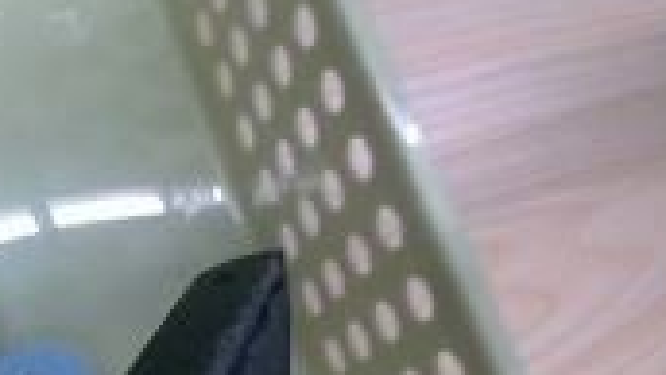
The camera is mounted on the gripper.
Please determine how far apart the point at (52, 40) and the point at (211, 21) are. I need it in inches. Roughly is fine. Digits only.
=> 2
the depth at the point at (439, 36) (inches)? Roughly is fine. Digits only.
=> 11
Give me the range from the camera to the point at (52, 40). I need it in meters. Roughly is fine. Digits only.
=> 0.23
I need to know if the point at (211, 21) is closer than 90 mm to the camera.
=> No.
